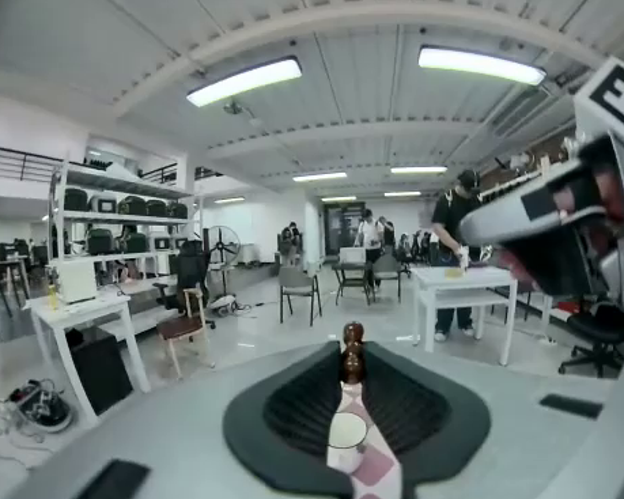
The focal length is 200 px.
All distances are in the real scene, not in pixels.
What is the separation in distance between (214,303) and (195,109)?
9.063 ft

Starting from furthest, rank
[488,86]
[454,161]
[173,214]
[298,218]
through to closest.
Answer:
[298,218] → [454,161] → [173,214] → [488,86]

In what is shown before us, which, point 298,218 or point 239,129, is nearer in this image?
point 239,129

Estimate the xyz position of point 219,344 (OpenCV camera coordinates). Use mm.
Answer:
(-1066, 1062, 2182)

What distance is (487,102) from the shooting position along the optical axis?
5.783 ft

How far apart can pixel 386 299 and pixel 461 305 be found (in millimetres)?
2072

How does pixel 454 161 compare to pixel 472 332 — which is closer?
pixel 472 332

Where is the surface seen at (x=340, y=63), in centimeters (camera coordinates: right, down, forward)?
(21.0, -189.8, 164.2)

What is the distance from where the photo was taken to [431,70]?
151.6 cm

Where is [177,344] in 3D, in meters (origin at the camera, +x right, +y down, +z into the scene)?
(-1.582, 1.081, 2.125)

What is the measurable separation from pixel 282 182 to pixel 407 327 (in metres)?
4.26

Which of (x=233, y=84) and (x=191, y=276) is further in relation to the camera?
(x=191, y=276)

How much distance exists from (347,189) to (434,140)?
2.29m

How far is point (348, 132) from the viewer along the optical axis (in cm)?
293.0

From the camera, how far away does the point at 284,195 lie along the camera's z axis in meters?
5.20

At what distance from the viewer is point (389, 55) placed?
1442 millimetres

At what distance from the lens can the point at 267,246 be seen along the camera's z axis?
5.39m

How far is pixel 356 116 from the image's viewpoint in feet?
8.65

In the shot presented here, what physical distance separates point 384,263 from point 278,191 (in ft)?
11.10

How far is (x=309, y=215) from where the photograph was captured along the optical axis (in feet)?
16.89

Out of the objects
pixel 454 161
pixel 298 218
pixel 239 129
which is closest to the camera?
pixel 239 129

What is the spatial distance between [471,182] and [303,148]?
3.13 meters

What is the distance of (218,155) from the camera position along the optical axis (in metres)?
3.54
